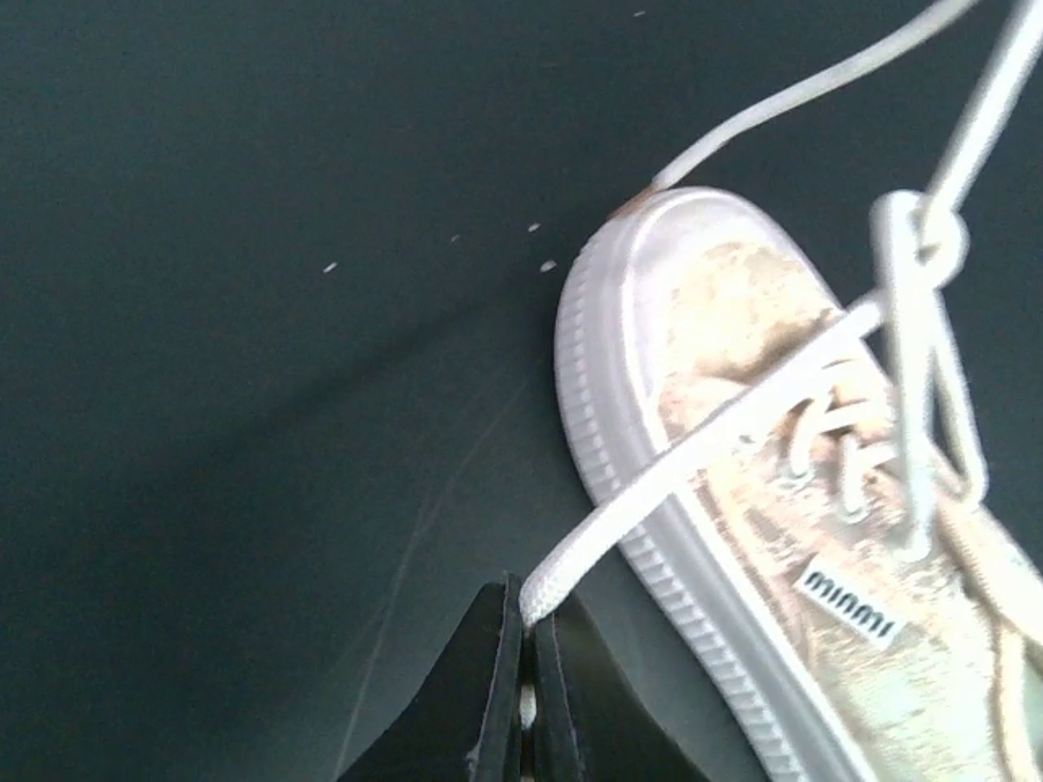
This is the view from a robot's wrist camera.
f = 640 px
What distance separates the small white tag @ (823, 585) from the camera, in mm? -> It's about 164 millimeters away.
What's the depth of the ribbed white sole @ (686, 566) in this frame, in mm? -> The ribbed white sole @ (686, 566) sits about 186 millimeters away.
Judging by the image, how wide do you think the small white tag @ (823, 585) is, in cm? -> Just about 1.0 centimeters.
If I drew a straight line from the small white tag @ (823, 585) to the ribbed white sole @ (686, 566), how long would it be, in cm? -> Approximately 3.7 centimeters.
